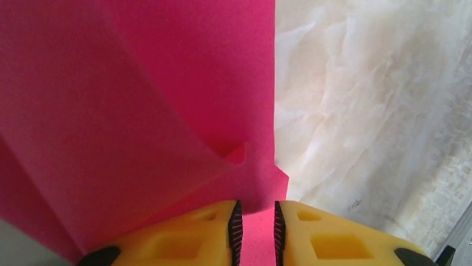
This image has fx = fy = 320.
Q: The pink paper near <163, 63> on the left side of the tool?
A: Yes.
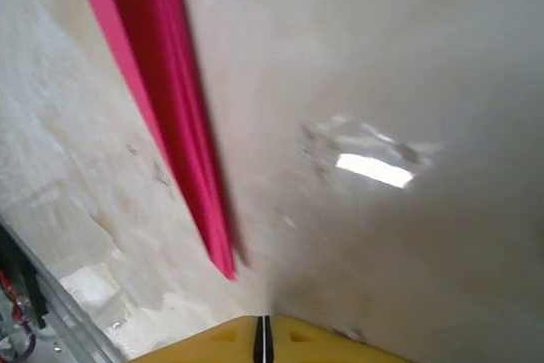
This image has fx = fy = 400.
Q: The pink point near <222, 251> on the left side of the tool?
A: Yes.
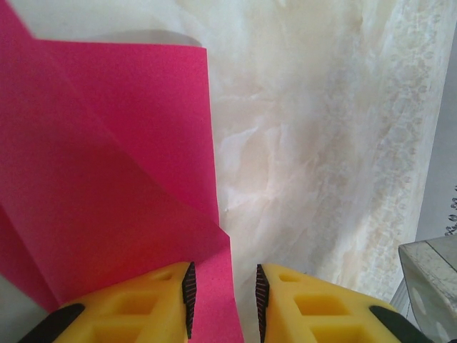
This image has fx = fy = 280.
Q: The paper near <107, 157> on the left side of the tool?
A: Yes.
